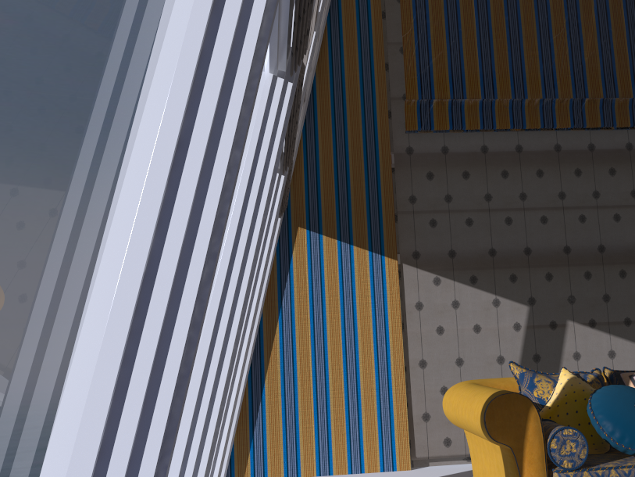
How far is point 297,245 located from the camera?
5.71 metres

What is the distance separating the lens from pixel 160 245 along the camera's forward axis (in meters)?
1.10

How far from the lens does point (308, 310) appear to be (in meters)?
5.63

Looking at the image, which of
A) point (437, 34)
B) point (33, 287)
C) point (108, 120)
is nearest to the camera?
point (437, 34)

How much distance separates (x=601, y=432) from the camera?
12.0ft

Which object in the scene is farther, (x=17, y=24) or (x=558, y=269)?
(x=17, y=24)

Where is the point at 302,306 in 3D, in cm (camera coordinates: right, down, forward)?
(-12, 56, 563)

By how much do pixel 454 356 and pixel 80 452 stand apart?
4924mm

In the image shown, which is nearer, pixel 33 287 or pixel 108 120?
pixel 33 287

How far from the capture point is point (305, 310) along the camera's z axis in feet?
18.5

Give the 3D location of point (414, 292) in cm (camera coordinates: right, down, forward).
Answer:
(81, 45, 575)

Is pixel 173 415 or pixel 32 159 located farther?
pixel 32 159

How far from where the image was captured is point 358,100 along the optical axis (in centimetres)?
594

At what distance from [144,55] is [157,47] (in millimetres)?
19737

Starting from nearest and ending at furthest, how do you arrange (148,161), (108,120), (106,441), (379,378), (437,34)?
(106,441) < (148,161) < (379,378) < (437,34) < (108,120)

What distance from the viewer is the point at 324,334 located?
18.4ft

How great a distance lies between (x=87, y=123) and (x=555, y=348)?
61.4ft

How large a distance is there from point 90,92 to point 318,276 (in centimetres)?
1829

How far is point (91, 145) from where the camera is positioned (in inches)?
839

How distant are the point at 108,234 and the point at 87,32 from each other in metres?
21.2

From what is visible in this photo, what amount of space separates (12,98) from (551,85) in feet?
64.4

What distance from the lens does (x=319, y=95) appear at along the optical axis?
19.4ft

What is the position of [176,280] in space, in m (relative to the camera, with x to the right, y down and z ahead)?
(-0.22, 0.07, 1.11)
